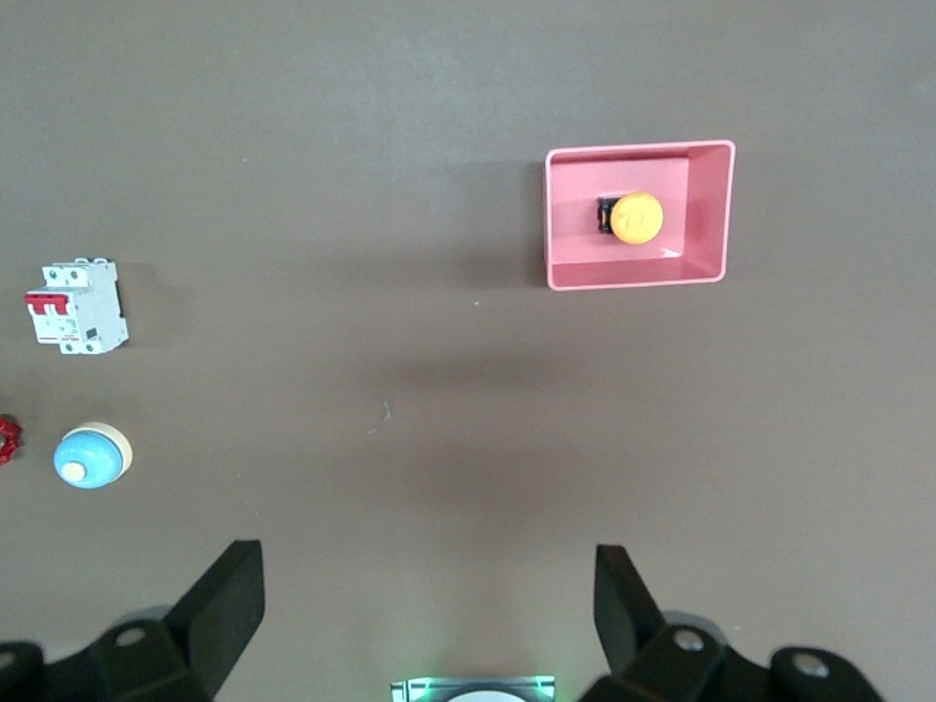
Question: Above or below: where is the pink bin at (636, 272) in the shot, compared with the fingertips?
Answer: above

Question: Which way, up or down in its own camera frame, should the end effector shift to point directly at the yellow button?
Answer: up

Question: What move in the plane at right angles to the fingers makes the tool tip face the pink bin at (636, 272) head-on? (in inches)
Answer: 6.1 right, 3.6 up

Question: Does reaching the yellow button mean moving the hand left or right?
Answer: right

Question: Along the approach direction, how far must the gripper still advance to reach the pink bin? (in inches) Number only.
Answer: 13.0

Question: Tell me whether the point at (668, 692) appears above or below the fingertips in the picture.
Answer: below

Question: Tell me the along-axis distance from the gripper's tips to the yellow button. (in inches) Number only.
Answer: 10.9

